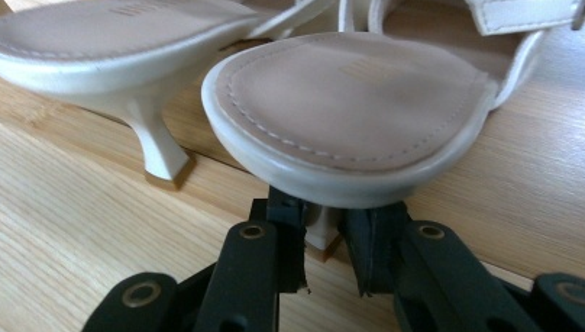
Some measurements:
The depth of the spot at <498, 67> is 7 inches.
The distance from the camera to the spot at <390, 302> is 4 inches.
The distance separating the spot at <520, 10> and the spot at <404, 12> is roughly 3 inches.
In this image, the depth of the spot at <520, 10> is roughly 5 inches.
As for the spot at <174, 226> and the spot at <404, 12>, the farther away is the spot at <404, 12>.
Comparing how far the spot at <461, 254> and the spot at <5, 213> are from the camera, the nearer is the spot at <461, 254>.
